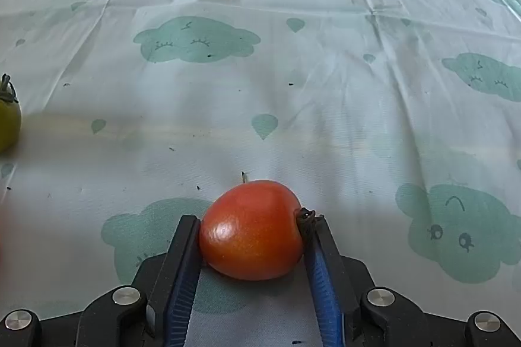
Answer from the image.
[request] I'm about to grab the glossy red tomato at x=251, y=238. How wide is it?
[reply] About 1.2 in
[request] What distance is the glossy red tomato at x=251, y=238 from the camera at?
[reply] About 4.1 in
